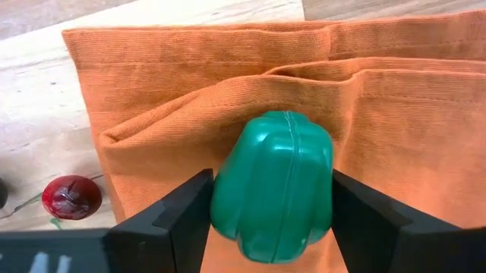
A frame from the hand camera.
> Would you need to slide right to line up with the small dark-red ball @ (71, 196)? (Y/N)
N
